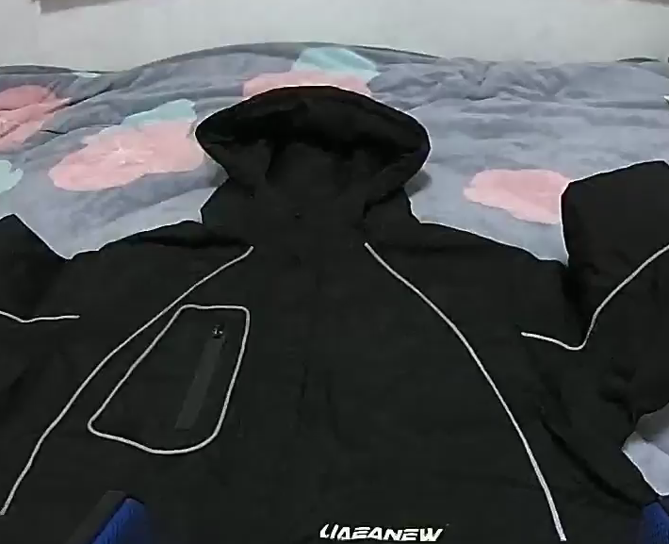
depth of the spot at (x=661, y=431)
I need it in millimetres. Roughly 379 mm.
Find the depth of the spot at (x=314, y=416). I need it in millimetres. Roughly 412 mm.
Looking at this photo, is the spot at (x=97, y=532) or the spot at (x=375, y=445) farther from where the picture was taken? The spot at (x=375, y=445).
Find the real distance, not the image one, between the spot at (x=661, y=431) and the spot at (x=375, y=445). I need it in millimetres. Roughly 220 mm.
How far off is the spot at (x=170, y=314) from whoever took this picture in millimetres? Roughly 513 mm.
